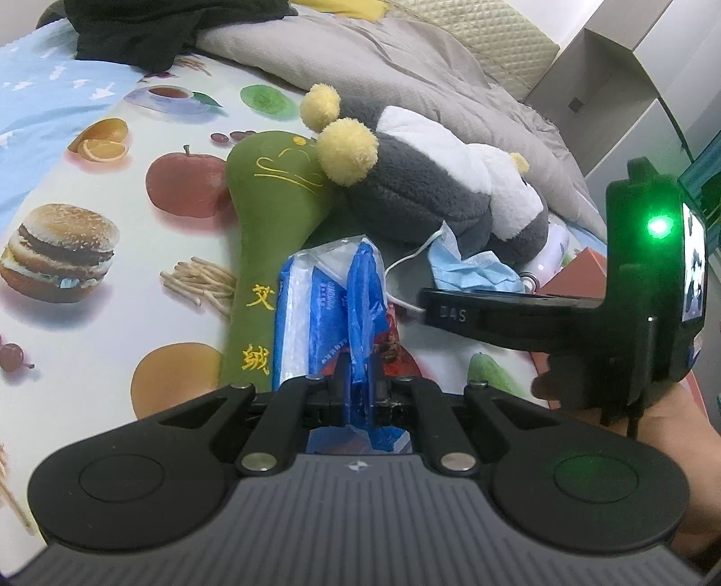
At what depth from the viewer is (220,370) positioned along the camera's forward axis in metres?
0.183

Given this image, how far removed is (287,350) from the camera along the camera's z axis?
0.166 meters

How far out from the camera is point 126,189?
0.720 feet

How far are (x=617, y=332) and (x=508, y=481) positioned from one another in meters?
0.093

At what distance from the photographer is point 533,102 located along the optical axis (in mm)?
1687

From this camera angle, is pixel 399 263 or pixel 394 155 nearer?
pixel 394 155

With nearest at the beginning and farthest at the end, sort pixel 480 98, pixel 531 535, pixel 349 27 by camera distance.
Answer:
pixel 531 535 → pixel 349 27 → pixel 480 98

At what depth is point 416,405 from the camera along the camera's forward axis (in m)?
0.089

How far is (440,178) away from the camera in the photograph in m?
0.256

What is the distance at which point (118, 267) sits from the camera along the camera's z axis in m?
0.184

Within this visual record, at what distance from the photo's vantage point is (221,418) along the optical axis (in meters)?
0.075

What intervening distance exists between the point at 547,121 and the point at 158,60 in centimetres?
146.5

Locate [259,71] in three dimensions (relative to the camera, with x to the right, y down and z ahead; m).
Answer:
(-0.160, -0.335, 0.442)

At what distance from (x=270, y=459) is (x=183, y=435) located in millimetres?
22

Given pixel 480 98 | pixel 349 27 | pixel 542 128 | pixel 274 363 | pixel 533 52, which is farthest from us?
pixel 533 52

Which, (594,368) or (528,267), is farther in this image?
(528,267)

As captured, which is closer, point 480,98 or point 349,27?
point 349,27

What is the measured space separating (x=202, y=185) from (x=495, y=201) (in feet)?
0.935

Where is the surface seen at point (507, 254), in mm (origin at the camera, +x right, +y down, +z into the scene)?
(164, -32, 351)

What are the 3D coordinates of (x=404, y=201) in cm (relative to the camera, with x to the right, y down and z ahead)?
(3.3, -6.1, 24.7)

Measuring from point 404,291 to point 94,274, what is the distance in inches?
9.56

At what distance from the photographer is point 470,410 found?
0.090 m

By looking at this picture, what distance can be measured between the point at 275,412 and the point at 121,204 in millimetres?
229
